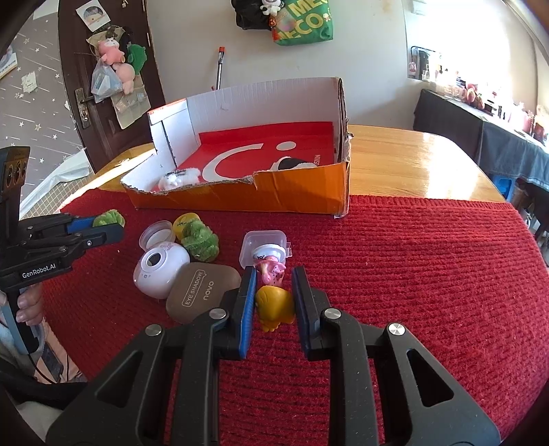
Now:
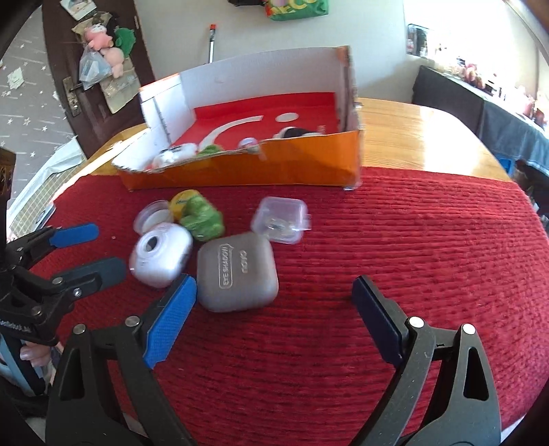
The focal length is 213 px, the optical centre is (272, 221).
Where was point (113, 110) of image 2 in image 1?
[122, 126]
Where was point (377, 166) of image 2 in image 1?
[368, 194]
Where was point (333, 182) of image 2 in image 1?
[322, 210]
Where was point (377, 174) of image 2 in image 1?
[365, 202]
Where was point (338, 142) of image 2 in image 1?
[326, 173]
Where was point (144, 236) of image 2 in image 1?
[148, 252]
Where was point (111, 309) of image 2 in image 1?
[112, 315]
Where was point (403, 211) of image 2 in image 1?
[387, 238]
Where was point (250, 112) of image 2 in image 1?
[252, 139]
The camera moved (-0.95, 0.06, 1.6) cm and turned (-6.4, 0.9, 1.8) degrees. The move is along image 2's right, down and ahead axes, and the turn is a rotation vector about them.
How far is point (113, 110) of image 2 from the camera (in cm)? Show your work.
In image 1: (122, 126)
Lens distortion: too large to triangulate
Depth: about 90.9 cm
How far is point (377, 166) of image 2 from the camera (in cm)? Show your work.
In image 1: (368, 194)
Lens distortion: too large to triangulate
Depth: about 19.7 cm
